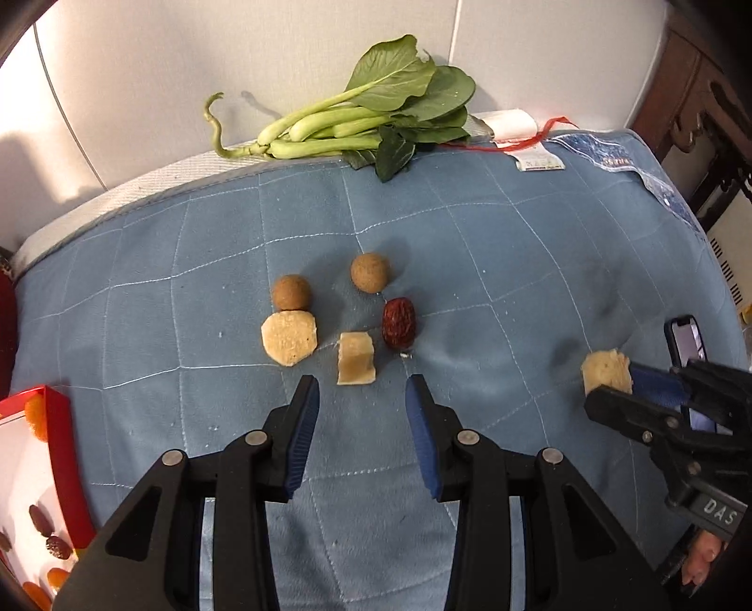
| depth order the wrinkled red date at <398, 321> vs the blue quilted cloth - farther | the blue quilted cloth |
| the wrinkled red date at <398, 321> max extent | 3 cm |
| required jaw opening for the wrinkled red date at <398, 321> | 2 cm |
